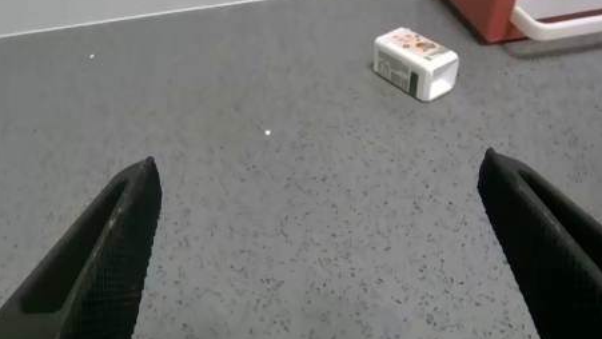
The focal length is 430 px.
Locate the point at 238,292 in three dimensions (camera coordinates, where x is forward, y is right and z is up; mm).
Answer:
(294, -43, -85)

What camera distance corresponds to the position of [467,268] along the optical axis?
29.5 centimetres

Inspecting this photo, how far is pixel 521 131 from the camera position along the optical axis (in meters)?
0.392

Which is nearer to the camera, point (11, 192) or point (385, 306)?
point (385, 306)

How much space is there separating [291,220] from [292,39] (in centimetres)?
29.9

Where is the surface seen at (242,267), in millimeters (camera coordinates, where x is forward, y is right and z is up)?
(309, -43, -71)

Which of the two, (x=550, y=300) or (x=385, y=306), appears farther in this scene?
(x=385, y=306)

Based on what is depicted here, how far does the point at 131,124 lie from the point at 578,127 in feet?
1.409

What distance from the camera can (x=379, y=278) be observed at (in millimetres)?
294

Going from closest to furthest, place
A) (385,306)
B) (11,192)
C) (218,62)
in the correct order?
(385,306) < (11,192) < (218,62)

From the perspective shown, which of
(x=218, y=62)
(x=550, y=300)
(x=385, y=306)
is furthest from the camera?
(x=218, y=62)

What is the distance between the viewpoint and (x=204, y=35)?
58.7 centimetres

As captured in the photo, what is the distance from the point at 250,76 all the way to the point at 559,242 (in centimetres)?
44.5

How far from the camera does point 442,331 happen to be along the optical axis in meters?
0.264

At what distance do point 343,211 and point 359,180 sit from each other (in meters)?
0.036

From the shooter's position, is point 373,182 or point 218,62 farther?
point 218,62

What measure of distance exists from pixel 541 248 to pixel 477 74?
41.3cm

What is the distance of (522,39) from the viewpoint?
0.506 meters

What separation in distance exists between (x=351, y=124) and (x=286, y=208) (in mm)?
120

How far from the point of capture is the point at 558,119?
0.400 meters

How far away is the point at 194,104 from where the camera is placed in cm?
46.8

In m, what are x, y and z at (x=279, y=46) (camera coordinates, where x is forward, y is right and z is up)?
(0.546, -0.027, 0.154)

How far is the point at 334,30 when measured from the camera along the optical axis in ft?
1.856
